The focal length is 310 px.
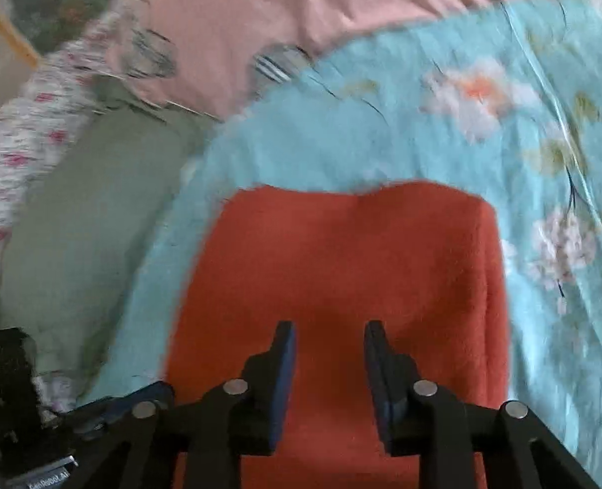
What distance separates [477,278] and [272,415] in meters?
0.109

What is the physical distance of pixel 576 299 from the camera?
11.8cm

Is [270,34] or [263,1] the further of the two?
[270,34]

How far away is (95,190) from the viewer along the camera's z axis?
0.488 meters

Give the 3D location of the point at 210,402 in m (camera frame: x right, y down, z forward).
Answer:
(-0.025, 0.041, 0.071)

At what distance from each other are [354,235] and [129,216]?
48.2cm

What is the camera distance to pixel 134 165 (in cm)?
53.1

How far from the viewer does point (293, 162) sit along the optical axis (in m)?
0.345

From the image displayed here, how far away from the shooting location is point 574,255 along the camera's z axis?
0.130 meters

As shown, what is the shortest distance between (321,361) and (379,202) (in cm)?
10.8

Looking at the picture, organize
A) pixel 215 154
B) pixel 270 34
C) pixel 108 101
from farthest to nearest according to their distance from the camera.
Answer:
pixel 108 101 → pixel 215 154 → pixel 270 34

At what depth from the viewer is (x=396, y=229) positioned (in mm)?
175

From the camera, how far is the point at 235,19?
0.376 meters

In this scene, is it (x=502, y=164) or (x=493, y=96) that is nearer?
(x=502, y=164)

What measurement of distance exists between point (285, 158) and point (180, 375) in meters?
0.263

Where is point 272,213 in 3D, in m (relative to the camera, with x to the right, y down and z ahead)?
(-0.025, -0.027, 0.262)

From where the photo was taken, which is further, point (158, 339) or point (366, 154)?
point (158, 339)

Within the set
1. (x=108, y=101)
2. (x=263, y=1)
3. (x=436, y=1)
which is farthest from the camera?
(x=108, y=101)

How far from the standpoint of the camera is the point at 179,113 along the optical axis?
0.590 metres

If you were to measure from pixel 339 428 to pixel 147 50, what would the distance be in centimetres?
68.3

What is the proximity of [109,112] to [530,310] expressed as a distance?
80.9 cm

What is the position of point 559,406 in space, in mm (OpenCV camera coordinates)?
(127, 81, 96)

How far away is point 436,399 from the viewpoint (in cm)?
6.7
